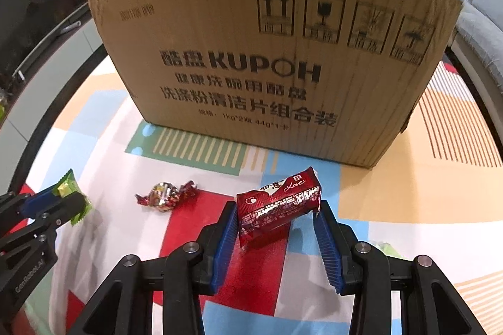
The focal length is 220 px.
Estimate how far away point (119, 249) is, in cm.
13.8
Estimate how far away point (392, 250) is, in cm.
13.5
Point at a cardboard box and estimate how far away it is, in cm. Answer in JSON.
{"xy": [313, 52], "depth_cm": 9.9}
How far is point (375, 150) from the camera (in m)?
0.151
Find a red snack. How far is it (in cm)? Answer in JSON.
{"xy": [268, 207], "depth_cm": 10.6}
